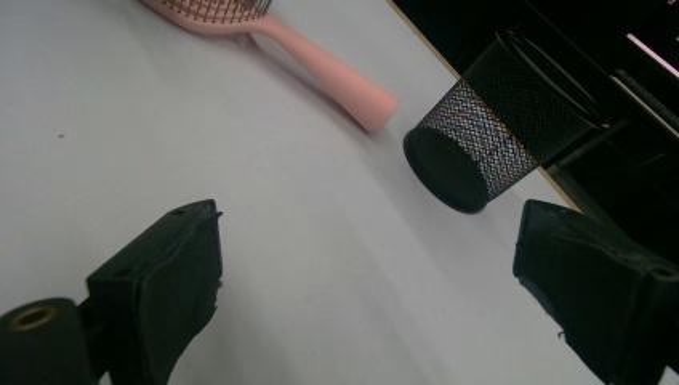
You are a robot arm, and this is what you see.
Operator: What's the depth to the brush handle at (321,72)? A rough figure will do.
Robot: approximately 231 millimeters
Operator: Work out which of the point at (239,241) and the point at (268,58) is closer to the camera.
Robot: the point at (239,241)
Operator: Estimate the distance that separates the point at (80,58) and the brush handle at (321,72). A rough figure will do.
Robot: approximately 130 millimeters
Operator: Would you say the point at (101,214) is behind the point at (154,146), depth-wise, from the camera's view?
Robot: no
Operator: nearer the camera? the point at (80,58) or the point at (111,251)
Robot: the point at (111,251)
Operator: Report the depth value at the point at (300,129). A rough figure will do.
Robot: approximately 211 millimeters
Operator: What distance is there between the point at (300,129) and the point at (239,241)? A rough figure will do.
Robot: approximately 91 millimeters
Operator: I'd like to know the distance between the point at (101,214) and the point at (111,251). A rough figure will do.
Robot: approximately 15 millimeters
